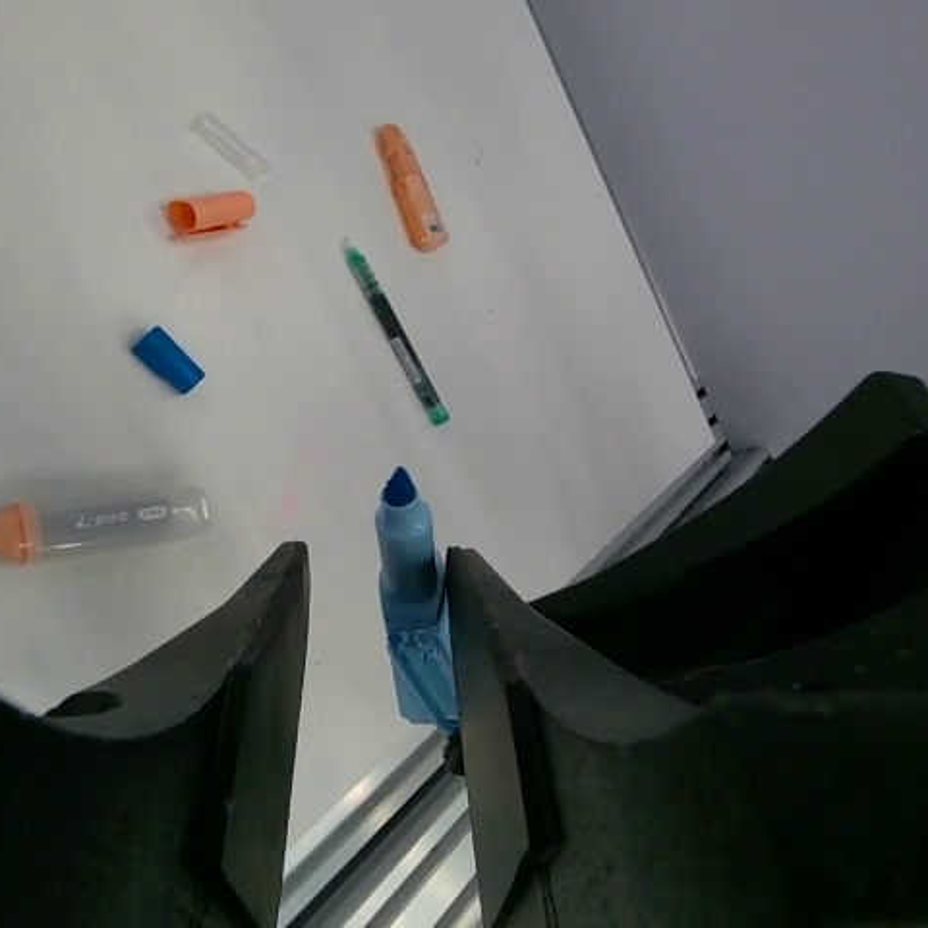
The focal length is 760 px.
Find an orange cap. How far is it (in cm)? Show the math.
Pixel: (211, 211)
Edges: (166, 222), (256, 207)
Size in pixels = sqrt((256 - 166)^2 + (222 - 207)^2) = 91 px
Actual size: about 4.5 cm
Distance = focal length * actual size / size in pixels = 760 * 4.5 / 91 = 37.6 cm
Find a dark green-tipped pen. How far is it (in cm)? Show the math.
Pixel: (395, 331)
Edges: (346, 241), (442, 423)
Size in pixels = sqrt((442 - 346)^2 + (423 - 241)^2) = 206 px
Actual size: about 12.1 cm
Distance = focal length * actual size / size in pixels = 760 * 12.1 / 206 = 44.6 cm
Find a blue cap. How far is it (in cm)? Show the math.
Pixel: (167, 358)
Edges: (142, 336), (192, 387)
Size in pixels = sqrt((192 - 142)^2 + (387 - 336)^2) = 71 px
Actual size: about 3.1 cm
Distance = focal length * actual size / size in pixels = 760 * 3.1 / 71 = 33.2 cm
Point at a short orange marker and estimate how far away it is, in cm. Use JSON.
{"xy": [410, 188], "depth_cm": 47.7}
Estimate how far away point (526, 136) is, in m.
0.610
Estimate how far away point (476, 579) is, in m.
0.123
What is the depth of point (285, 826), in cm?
12.2
